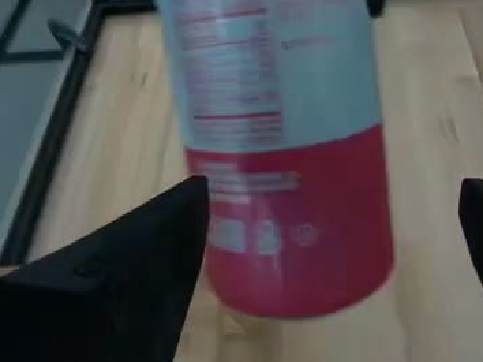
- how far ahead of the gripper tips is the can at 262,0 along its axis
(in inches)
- 0.5 in.
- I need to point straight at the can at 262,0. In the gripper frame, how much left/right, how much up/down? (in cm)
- Left 2.0 cm, up 4.7 cm.
